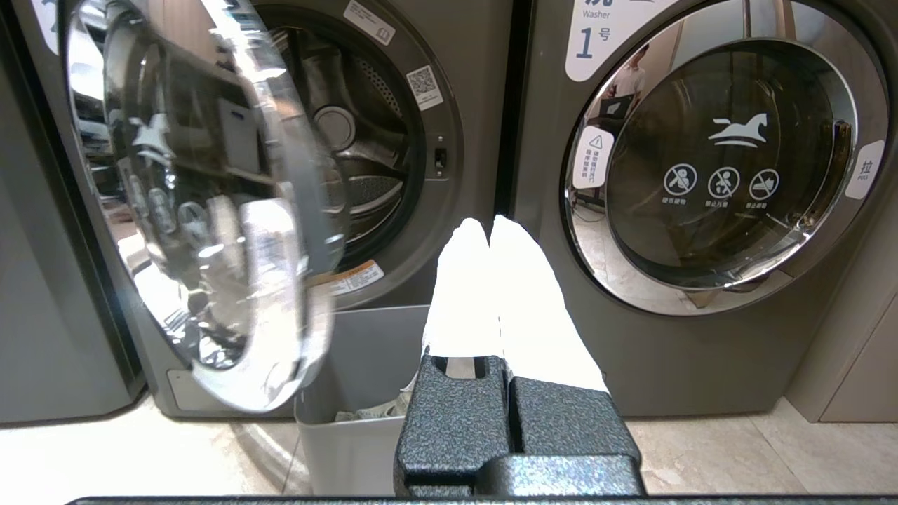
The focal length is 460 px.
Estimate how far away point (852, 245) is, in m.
0.836
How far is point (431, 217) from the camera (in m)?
0.777
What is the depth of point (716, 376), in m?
0.949
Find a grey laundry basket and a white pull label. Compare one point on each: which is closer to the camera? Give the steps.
Grey laundry basket: at (369, 369), depth ≈ 87.9 cm
White pull label: at (597, 141), depth ≈ 70.3 cm
Comparison: 70.3 < 87.9
Closer to the camera: white pull label
